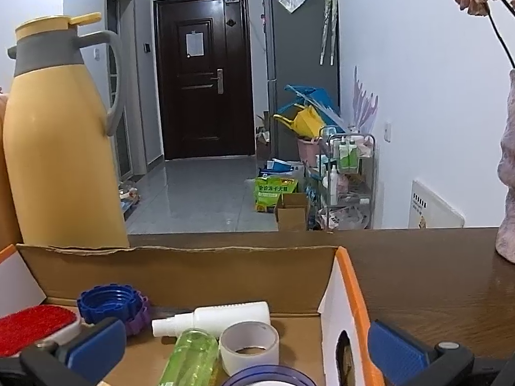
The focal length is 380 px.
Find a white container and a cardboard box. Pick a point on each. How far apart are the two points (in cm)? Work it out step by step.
White container: pixel (212, 320), depth: about 28.6 cm
Cardboard box: pixel (292, 207), depth: about 207.6 cm
Difference across the image: about 34.8 cm
Depth difference = 207.6 - 28.6 = 179.0 cm
Distance = sqrt(difference across the image^2 + depth difference^2) = sqrt(34.8^2 + 179.0^2) = 182.4 cm
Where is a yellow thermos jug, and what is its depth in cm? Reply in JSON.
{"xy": [58, 150], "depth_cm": 36.6}
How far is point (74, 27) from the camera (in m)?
0.351
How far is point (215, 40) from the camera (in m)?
4.006
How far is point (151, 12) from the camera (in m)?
3.927
